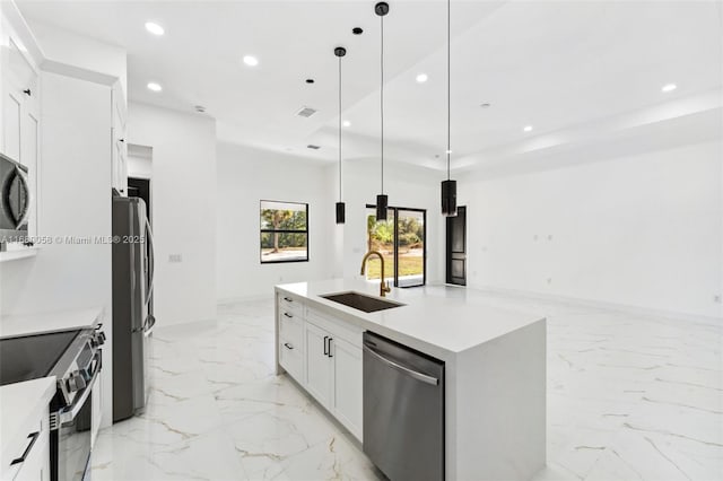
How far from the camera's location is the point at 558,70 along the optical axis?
365 centimetres

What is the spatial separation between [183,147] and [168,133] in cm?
24

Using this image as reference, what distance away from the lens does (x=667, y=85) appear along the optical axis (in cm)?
400

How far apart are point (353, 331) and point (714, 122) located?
6.20m

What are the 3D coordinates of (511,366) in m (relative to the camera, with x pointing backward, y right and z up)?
(-1.59, 0.77, -0.65)

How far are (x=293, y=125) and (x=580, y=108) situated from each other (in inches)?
175

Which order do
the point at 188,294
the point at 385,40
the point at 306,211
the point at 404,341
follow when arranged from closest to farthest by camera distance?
the point at 404,341 < the point at 385,40 < the point at 188,294 < the point at 306,211

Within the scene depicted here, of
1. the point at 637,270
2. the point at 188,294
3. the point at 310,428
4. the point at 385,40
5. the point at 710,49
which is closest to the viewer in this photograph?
the point at 310,428

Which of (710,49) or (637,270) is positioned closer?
(710,49)

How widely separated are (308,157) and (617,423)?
253 inches

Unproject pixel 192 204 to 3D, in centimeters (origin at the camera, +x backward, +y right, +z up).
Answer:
(-455, -247, 52)

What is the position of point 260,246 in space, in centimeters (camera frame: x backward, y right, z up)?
(-667, -217, -13)

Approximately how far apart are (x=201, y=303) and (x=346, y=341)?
3.48 meters

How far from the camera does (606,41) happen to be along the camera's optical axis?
310cm

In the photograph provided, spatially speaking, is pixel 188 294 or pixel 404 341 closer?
pixel 404 341

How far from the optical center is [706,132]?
4773mm

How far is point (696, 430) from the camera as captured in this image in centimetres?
224

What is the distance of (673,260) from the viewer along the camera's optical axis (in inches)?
203

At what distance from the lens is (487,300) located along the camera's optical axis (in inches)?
259

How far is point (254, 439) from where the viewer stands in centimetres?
216

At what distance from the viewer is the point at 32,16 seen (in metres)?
2.43

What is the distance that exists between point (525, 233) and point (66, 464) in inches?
306

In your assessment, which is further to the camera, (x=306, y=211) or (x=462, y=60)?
(x=306, y=211)
